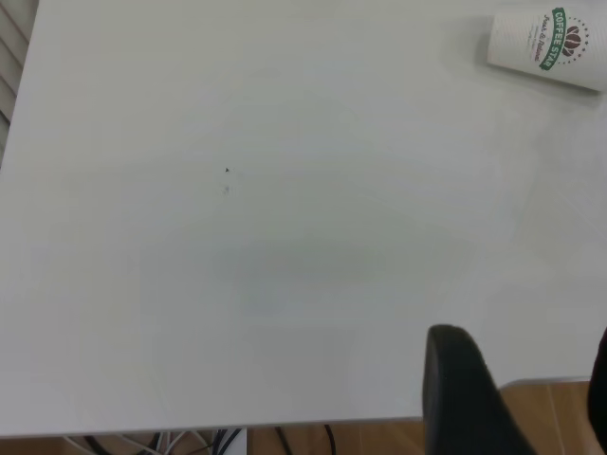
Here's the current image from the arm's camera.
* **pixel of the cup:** 550,39
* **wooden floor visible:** yes
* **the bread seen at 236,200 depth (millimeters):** can't see any bread
